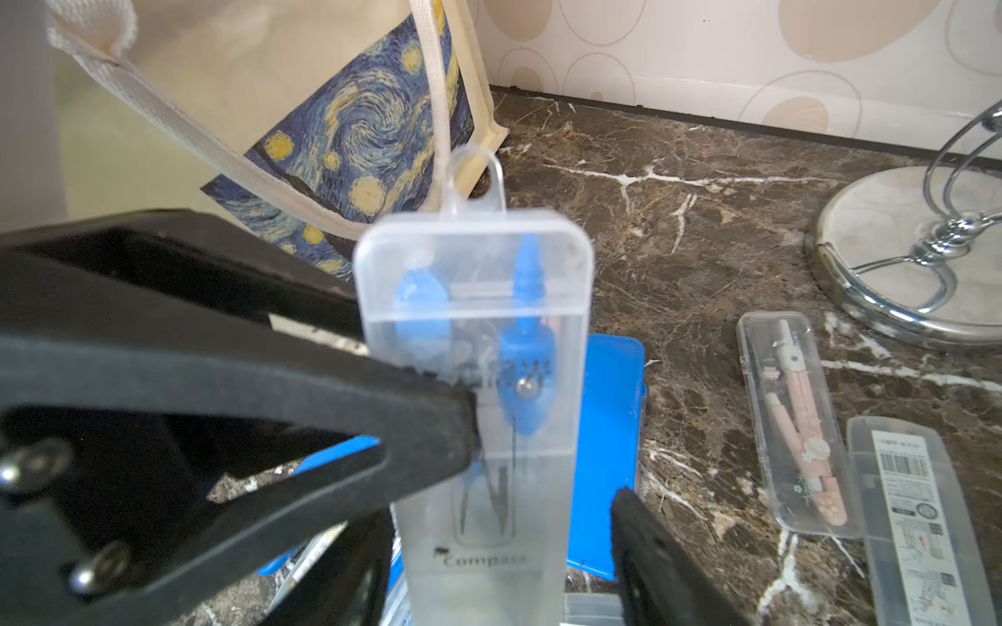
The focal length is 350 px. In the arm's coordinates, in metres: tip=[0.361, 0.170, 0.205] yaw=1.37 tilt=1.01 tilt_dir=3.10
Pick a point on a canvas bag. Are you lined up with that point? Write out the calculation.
Canvas bag: pixel (318, 83)
Spot straight below the gripper: (564, 522)
Offset right in the image ≈ -0.115 m
Offset up in the image ≈ 0.217 m
Image right, in the arm's axes = (cos(yaw), sin(yaw)) = (cos(1.37), sin(1.37)) = (0.199, 0.980)
Image up, in the arm's axes = (-sin(yaw), cos(yaw)) = (-0.980, 0.199)
Move = offset right × image right + offset up × image up = -0.115 × (0.199, 0.980) + 0.217 × (-0.980, 0.199) = (-0.236, -0.070) m
New position = tip + move = (0.361, 0.170) + (-0.236, -0.070) = (0.125, 0.100) m
Length of the move = √((-0.236)² + (-0.070)²) = 0.246 m
Lined up (within 0.02 m)? 0.246 ≥ 0.02, so no
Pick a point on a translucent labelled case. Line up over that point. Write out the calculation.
Translucent labelled case: pixel (798, 440)
Spot straight below the gripper: (564, 522)
Offset right in the image ≈ 0.157 m
Offset up in the image ≈ 0.044 m
Image right, in the arm's axes = (cos(yaw), sin(yaw)) = (cos(1.37), sin(1.37)) = (0.199, 0.980)
Image up, in the arm's axes = (-sin(yaw), cos(yaw)) = (-0.980, 0.199)
Move = offset right × image right + offset up × image up = 0.157 × (0.199, 0.980) + 0.044 × (-0.980, 0.199) = (-0.012, 0.163) m
New position = tip + move = (0.361, 0.170) + (-0.012, 0.163) = (0.349, 0.333) m
Length of the move = √((-0.012)² + 0.163²) = 0.163 m
Lined up already (within 0.02 m)? 0.163 ≥ 0.02, so no
